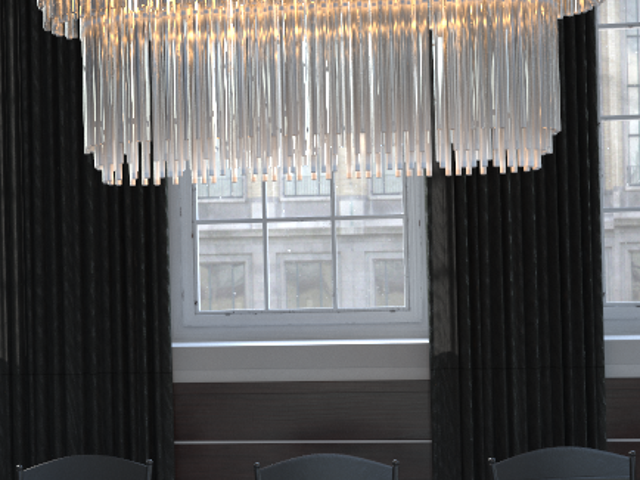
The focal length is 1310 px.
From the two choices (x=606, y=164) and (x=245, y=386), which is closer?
(x=245, y=386)

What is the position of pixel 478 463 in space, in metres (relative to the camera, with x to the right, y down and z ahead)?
(0.55, 0.78, 4.62)

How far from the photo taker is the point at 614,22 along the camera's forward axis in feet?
16.6

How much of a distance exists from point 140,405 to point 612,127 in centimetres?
205

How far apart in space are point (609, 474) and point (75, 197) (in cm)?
209

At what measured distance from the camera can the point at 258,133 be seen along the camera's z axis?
2793 millimetres

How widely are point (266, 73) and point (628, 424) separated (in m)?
2.42

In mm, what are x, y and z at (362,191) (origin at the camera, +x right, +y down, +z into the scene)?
(159, -187, 5080)

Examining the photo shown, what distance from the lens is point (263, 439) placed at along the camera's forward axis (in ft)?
15.5

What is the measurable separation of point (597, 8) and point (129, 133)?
109 inches

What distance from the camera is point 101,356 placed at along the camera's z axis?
471 cm

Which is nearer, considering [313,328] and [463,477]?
[463,477]

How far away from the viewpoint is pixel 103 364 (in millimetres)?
4695

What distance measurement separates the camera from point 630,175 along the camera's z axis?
503 centimetres

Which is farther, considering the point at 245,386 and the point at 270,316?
the point at 270,316

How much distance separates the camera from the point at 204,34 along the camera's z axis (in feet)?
9.16

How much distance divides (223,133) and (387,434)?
2.14 metres

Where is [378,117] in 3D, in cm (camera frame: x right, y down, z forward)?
(12, -26, 279)

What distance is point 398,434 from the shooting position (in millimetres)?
4691

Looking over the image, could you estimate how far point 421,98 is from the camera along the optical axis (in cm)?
278

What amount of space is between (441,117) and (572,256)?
1986mm
